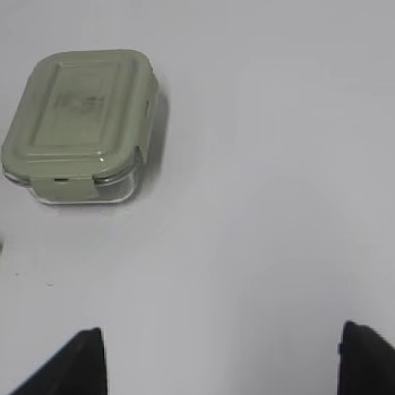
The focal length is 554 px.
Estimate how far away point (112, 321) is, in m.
0.386
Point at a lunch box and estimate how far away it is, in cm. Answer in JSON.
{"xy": [82, 122], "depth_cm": 41.6}
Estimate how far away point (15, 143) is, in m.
0.409
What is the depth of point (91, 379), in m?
0.106
